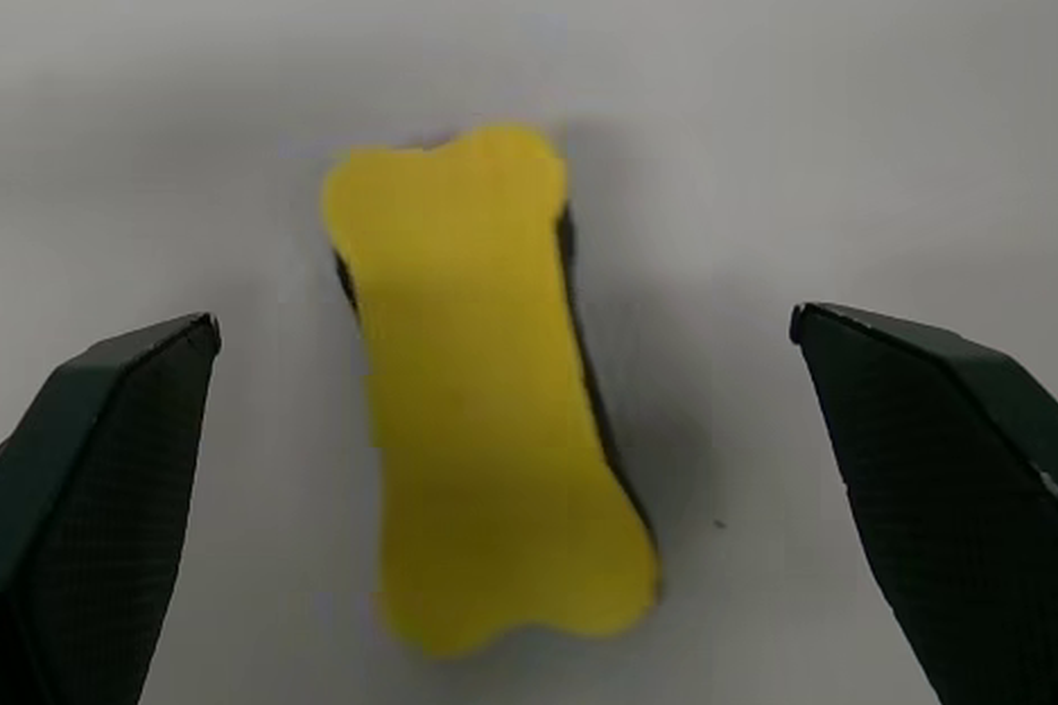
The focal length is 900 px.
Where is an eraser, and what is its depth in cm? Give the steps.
Location: (484, 394)
Edge pixels: (455, 139), (526, 627)
Apparent span = sqrt((526 - 455)^2 + (627 - 139)^2) = 493 px
Physical span ≈ 6.1 cm
Depth = focal length * physical span / apparent span = 900 * 6.1 / 493 = 11.1 cm
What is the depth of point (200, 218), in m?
0.142
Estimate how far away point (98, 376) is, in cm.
7.5
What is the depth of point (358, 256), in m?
0.117
